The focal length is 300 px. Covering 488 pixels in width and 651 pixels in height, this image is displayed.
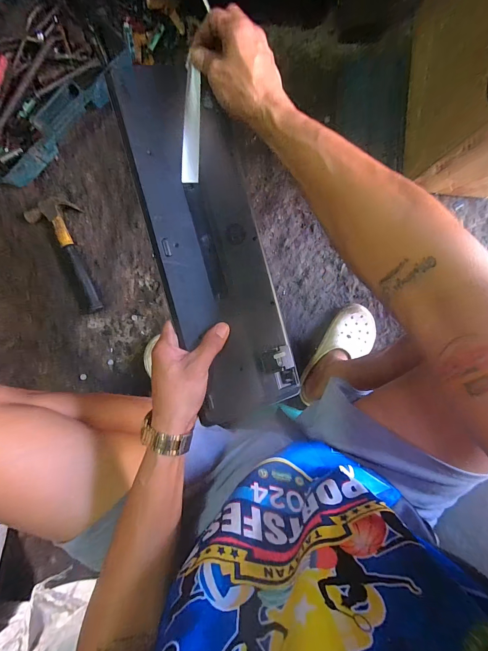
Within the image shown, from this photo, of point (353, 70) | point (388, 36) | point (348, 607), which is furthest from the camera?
point (353, 70)

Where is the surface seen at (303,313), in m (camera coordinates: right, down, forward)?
(0.146, -0.029, 0.748)

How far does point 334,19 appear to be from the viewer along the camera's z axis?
66.2cm

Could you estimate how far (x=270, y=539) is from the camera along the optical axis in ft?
0.98

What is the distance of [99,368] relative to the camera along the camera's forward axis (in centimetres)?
75.1

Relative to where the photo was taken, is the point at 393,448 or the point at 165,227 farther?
the point at 393,448

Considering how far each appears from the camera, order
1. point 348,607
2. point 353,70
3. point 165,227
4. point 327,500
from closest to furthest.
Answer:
point 348,607
point 327,500
point 165,227
point 353,70

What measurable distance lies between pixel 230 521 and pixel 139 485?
0.326ft

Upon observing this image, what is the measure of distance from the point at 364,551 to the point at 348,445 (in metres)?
0.20

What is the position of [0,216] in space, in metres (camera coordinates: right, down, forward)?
(-0.580, -0.259, 0.720)

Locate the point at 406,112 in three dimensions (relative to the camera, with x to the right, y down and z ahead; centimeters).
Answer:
(37.1, -48.6, 69.2)

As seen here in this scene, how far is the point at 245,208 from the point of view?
376mm

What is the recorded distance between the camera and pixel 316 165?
278 millimetres

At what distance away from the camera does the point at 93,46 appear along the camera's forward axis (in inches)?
26.18

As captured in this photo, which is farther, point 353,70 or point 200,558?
point 353,70

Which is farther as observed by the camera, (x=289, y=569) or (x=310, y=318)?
(x=310, y=318)

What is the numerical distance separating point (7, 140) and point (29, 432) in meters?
0.69

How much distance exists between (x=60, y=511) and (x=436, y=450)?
17.28 inches

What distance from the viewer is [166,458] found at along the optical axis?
1.054ft

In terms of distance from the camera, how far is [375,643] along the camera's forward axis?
183 millimetres

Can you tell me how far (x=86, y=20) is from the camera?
2.140 feet

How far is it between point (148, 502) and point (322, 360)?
45.7 centimetres

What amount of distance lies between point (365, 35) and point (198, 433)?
89.7 centimetres
